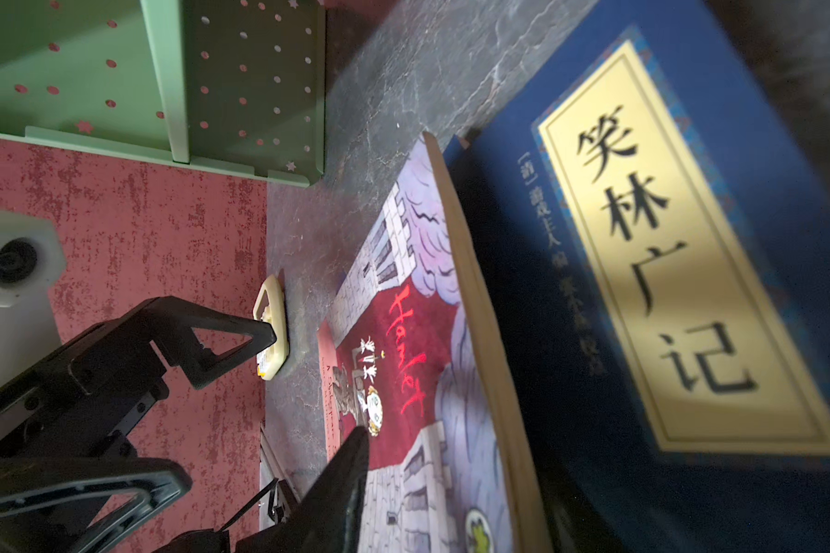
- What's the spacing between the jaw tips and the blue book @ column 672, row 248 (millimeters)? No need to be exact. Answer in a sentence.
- That's about 81 millimetres.
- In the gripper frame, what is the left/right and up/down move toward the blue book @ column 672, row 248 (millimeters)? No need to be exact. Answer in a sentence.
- Move 55 millimetres to the right and 60 millimetres up.
